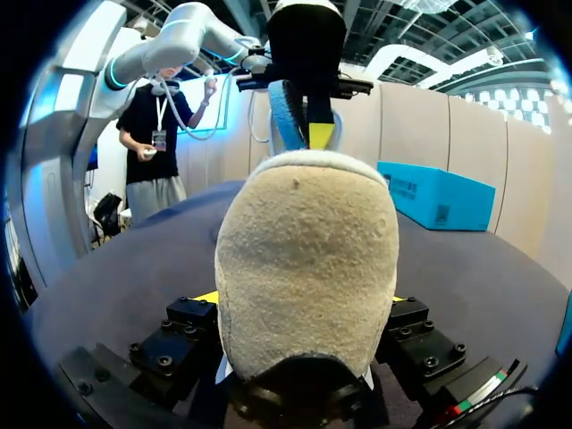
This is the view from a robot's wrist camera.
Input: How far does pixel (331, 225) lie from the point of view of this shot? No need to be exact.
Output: Around 5 cm.
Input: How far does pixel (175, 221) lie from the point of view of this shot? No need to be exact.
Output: Around 32 cm.
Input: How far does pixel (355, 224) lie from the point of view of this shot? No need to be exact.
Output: Around 6 cm.
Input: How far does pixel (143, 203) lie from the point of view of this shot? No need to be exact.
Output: Around 79 cm.
